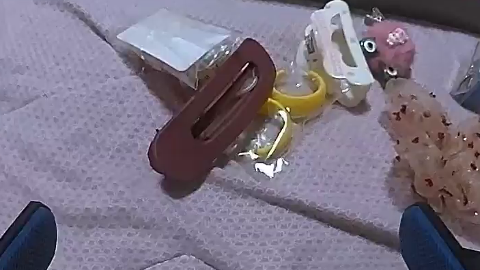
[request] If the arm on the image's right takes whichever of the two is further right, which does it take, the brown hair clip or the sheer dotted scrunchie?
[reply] the sheer dotted scrunchie
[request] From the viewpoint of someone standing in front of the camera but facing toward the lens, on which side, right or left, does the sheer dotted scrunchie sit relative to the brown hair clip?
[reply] left
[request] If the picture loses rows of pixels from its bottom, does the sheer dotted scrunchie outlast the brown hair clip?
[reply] no
